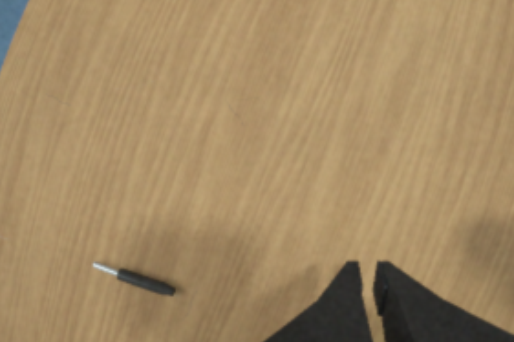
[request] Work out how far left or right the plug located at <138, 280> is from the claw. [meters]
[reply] Left by 0.113 meters.
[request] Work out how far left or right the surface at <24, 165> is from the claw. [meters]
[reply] Left by 0.200 meters.
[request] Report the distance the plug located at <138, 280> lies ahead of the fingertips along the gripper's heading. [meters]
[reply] 0.048 meters.
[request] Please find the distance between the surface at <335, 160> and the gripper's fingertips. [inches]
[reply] 3.0 inches.
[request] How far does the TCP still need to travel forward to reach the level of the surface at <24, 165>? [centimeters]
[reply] 8.0 centimeters.
